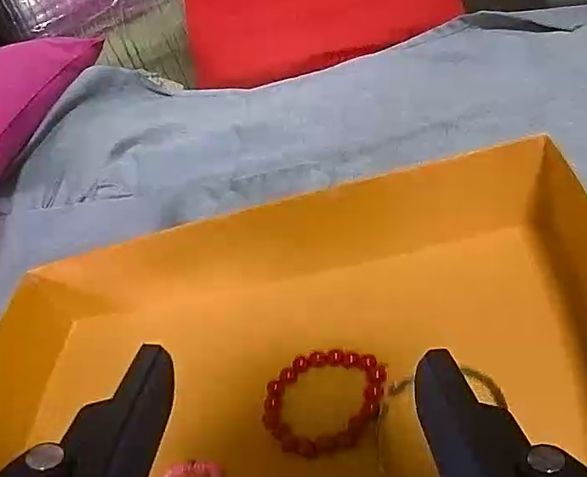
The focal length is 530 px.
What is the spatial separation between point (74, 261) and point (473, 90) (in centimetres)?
36.3

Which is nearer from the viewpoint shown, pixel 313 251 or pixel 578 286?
pixel 578 286

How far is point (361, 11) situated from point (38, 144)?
1.500 feet

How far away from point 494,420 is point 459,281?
0.666ft

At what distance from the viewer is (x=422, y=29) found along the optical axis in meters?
0.65

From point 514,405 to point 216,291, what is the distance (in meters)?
0.20

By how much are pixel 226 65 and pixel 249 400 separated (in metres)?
0.55

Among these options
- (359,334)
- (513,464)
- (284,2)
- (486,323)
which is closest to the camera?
(513,464)

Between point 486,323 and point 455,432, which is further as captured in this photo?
point 486,323

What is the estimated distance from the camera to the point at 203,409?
11.02 inches

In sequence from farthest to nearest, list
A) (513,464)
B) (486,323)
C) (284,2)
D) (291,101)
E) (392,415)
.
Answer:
(284,2) → (291,101) → (486,323) → (392,415) → (513,464)

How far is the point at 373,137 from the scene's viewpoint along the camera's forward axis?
1.412 feet

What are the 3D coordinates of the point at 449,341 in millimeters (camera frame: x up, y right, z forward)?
(-53, 80, 256)

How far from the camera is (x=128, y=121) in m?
0.59

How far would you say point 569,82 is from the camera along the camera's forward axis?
399 mm

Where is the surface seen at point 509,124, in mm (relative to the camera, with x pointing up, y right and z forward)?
(89, 170, 381)

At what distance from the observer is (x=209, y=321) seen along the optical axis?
0.33 metres

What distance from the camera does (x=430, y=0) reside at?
65.0 centimetres

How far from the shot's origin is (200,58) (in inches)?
28.83

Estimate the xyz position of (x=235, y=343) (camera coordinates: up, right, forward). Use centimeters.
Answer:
(-6.4, -3.5, 31.3)

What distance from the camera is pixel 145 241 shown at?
0.33 metres

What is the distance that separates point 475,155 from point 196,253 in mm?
179

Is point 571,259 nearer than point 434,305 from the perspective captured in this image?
Yes
